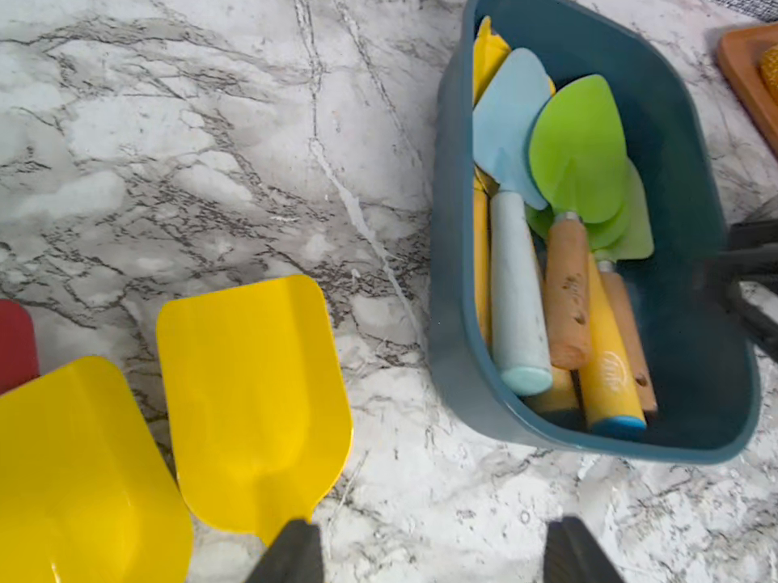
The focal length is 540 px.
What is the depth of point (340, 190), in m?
0.278
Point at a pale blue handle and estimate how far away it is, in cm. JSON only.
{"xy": [523, 365], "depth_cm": 22.5}
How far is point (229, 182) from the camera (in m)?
0.254
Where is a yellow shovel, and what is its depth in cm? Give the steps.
Position in the image: (248, 352)
Edge pixels: (170, 432), (346, 396)
Apparent size = √((346 − 170)² + (432 − 396)²) = 180 px
True size ≈ 6.5 cm
Depth = focal length × true size ÷ apparent size = 540 × 6.5 ÷ 180 = 19.5 cm
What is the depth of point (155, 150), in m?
0.245
